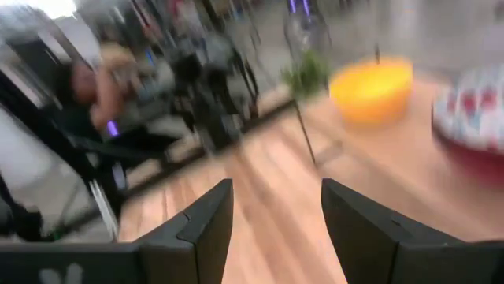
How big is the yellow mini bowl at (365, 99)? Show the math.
Physical size ≈ 11.4 cm
Opposite edges: (330, 91), (410, 91)
Size in the image = 410 − 330 = 80 px
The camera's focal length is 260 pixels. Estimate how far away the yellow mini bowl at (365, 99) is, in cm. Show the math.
Distance = focal length × physical size ÷ size in the image = 260 × 11.4 ÷ 80 = 37.0 cm
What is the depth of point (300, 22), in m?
3.624
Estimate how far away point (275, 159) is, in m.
0.660
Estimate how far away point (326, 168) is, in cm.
56.7
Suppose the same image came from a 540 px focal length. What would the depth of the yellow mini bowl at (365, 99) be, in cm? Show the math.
Distance = focal length × physical size ÷ size in the image = 540 × 11.4 ÷ 80 = 77.0 cm
